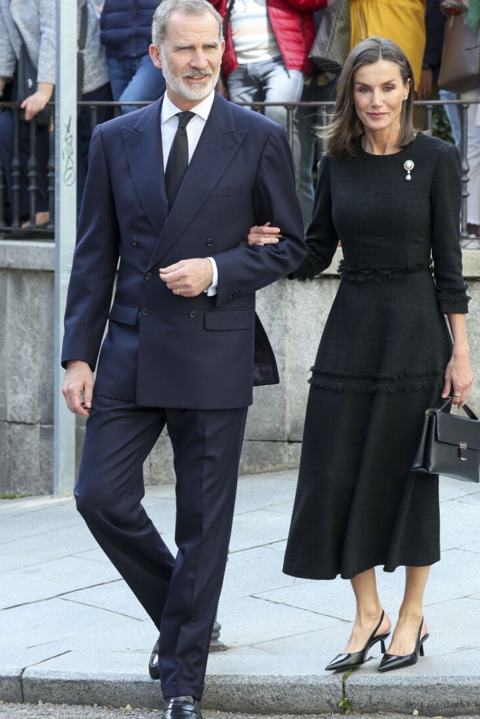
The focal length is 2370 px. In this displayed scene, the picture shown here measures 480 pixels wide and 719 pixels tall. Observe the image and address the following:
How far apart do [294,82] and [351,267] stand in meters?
7.27

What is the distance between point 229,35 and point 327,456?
7275mm

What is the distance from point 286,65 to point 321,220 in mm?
6702

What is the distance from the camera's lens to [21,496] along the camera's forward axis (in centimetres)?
1732

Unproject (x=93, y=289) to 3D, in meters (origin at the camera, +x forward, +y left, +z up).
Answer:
(7.88, 0.49, 0.23)

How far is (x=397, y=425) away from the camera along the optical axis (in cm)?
801

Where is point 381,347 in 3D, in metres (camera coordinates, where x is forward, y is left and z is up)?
(8.01, -0.48, 0.04)

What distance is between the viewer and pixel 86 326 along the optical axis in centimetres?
788

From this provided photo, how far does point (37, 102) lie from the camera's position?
16.5m

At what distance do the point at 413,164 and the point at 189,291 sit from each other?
3.49 ft

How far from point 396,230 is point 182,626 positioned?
1.52 m

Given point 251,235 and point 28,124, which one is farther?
point 28,124

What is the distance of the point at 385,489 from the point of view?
8062 mm

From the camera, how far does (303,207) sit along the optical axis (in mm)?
15739

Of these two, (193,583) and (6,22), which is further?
(6,22)

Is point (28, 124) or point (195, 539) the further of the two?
point (28, 124)

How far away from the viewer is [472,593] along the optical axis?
9882mm

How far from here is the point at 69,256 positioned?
15.2 m

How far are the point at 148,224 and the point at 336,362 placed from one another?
93cm

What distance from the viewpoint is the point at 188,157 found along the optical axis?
25.4 feet

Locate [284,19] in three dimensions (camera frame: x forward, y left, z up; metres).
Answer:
(14.87, -0.28, 2.14)
